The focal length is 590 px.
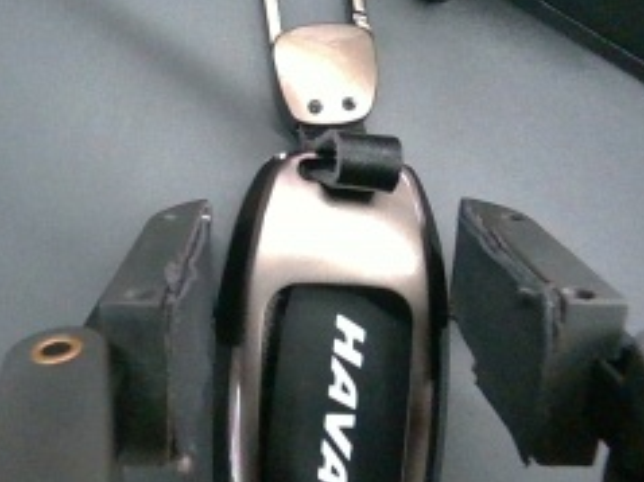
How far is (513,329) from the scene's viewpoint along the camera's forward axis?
7.8 cm

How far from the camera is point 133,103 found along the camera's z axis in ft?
0.39

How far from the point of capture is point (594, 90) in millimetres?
131

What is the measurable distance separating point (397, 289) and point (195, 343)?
0.03m

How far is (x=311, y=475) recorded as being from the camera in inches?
3.28

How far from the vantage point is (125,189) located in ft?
0.39

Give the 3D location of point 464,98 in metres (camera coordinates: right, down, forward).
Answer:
(0.031, -0.031, 0.128)

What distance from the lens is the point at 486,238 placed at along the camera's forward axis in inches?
3.38

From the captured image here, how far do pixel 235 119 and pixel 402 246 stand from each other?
0.165ft

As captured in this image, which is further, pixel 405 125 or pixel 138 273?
pixel 405 125

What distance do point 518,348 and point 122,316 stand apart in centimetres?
4.9

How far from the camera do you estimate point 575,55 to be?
0.430 feet

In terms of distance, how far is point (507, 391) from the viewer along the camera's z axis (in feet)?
0.26

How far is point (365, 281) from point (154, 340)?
0.111ft

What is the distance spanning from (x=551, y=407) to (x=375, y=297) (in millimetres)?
28

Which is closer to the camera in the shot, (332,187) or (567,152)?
(332,187)

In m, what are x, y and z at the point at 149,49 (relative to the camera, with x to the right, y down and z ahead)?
(-0.037, -0.041, 0.120)

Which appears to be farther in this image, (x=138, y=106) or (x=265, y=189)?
(x=138, y=106)

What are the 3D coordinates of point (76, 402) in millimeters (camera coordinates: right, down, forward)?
(-25, 16, 58)

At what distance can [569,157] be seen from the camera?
129 millimetres

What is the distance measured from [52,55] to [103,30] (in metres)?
0.01
